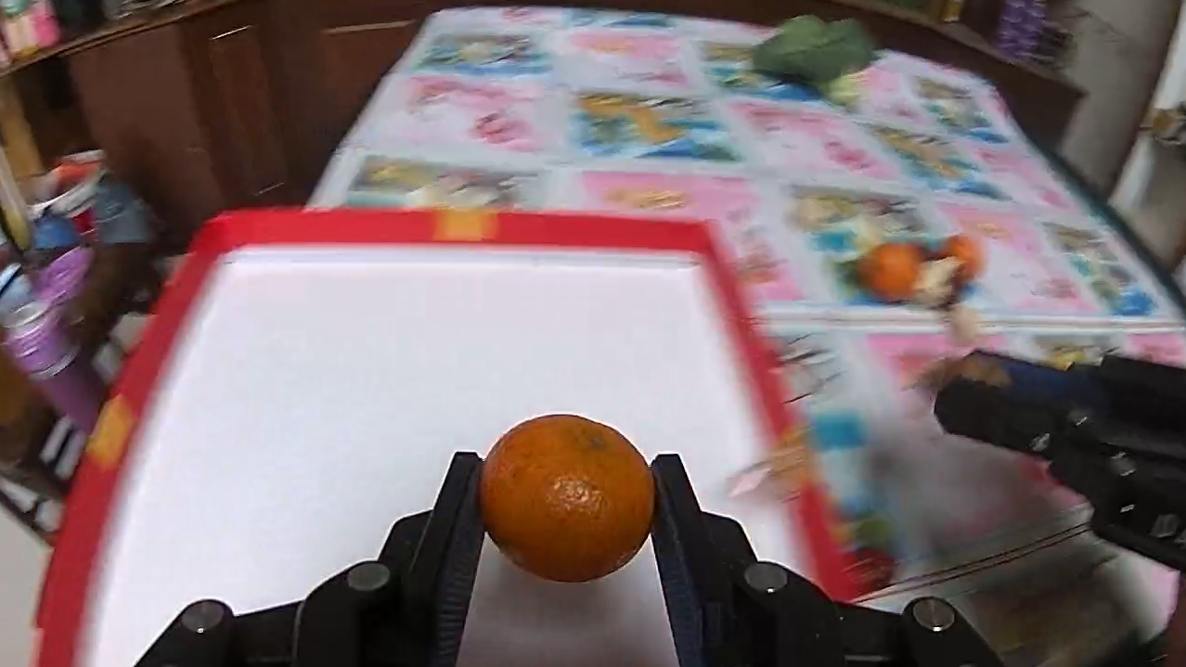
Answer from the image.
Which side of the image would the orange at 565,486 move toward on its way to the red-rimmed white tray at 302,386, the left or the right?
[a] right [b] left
b
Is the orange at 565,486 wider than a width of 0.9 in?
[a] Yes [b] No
a
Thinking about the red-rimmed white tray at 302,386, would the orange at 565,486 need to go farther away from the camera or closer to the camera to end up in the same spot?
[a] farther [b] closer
a
